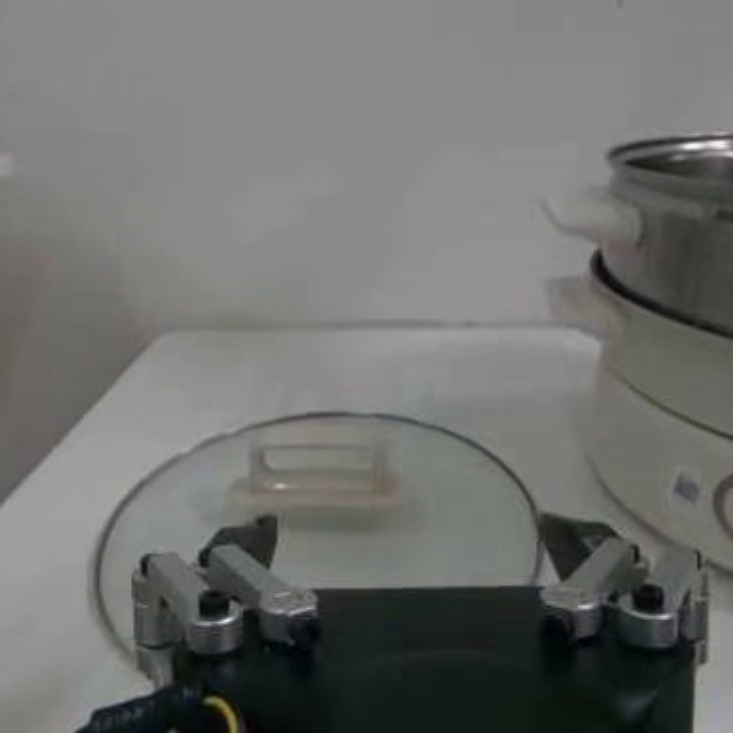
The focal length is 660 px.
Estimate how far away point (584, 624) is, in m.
0.16
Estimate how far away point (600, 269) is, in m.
0.42
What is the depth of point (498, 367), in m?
0.65
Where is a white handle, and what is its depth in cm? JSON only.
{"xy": [590, 214], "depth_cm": 37.8}
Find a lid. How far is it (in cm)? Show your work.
Location: (403, 510)
Edges: (96, 551), (521, 482)
Span in the image = sqrt((521 - 96)**2 + (551 - 482)**2) = 431 px
Physical span ~ 29.1 cm
Distance from the camera = focal length * physical span / span in the image = 660 * 29.1 / 431 = 44.6 cm
